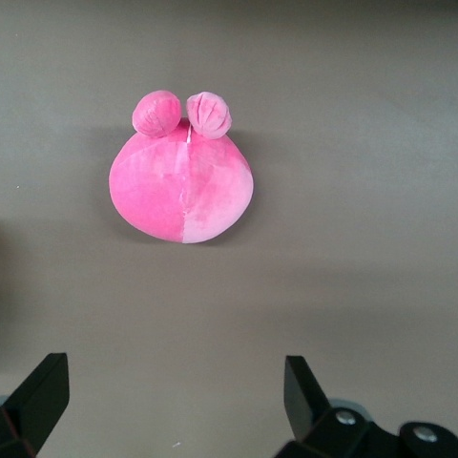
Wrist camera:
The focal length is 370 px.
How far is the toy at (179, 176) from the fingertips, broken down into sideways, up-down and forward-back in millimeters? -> 15 mm left, 90 mm up, 278 mm forward
